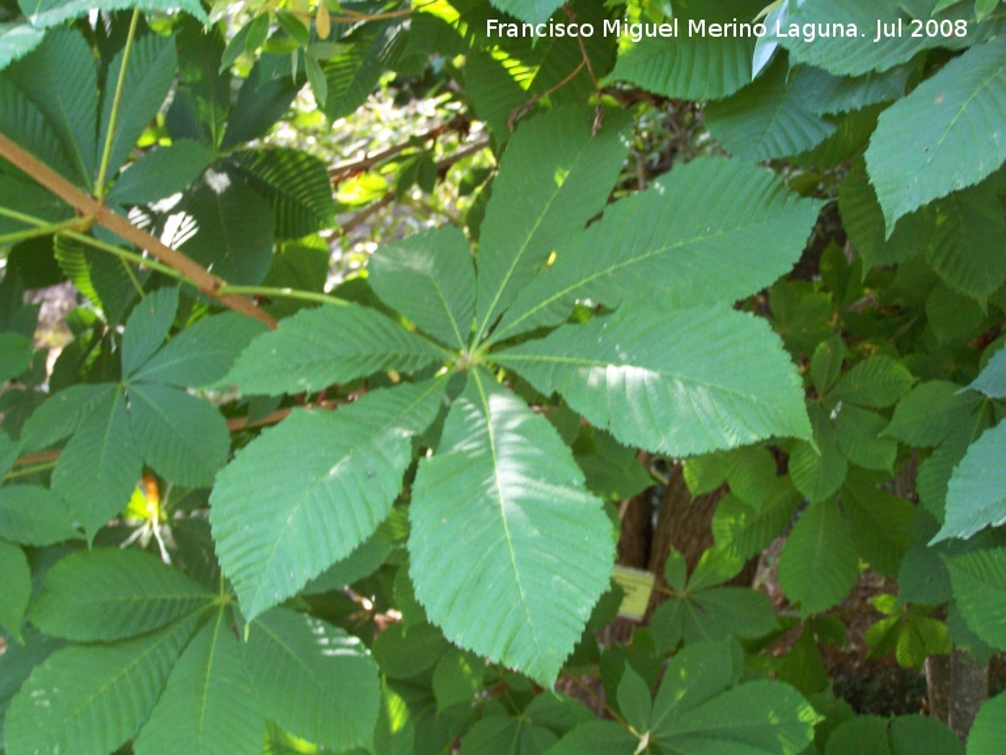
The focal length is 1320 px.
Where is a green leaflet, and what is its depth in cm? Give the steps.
Position in the image: (676, 249)
Endpoints: (493, 336), (815, 202)
Apparent size = sqrt((815 - 493)**2 + (336 - 202)**2) = 349 px
Real size ~ 15.5 cm
Distance from the camera = focal length * real size / apparent size = 1320 * 15.5 / 349 = 58.6 cm
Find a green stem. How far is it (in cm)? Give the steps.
Position in the image: (115, 108)
Endpoints: (97, 199), (136, 8)
Apparent size = sqrt((136 - 97)**2 + (199 - 8)**2) = 195 px
Real size ~ 10.3 cm
Distance from the camera = focal length * real size / apparent size = 1320 * 10.3 / 195 = 69.7 cm
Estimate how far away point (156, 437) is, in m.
0.721
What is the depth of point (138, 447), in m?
0.717
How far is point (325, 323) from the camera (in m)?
0.598
